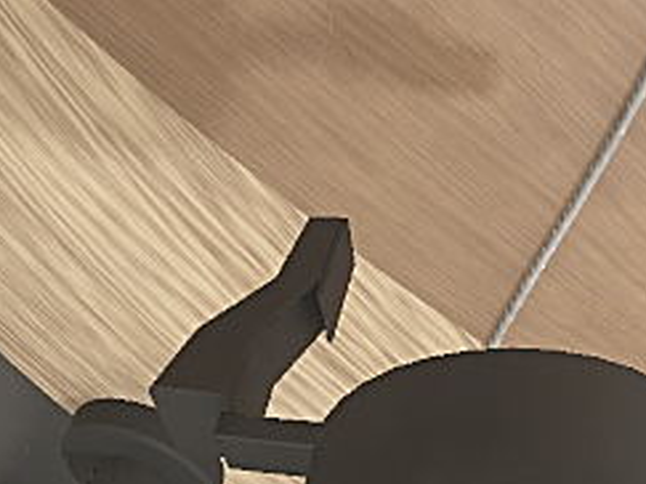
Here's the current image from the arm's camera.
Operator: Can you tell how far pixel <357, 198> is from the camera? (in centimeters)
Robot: Roughly 24.5 centimeters
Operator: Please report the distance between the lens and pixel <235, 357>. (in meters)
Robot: Roughly 0.128 meters
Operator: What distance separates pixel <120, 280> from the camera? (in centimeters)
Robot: Roughly 29.1 centimeters
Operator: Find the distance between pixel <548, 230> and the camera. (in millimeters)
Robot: Roughly 240 millimeters
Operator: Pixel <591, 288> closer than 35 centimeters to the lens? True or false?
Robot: True
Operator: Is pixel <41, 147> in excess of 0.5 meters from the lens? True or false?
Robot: False
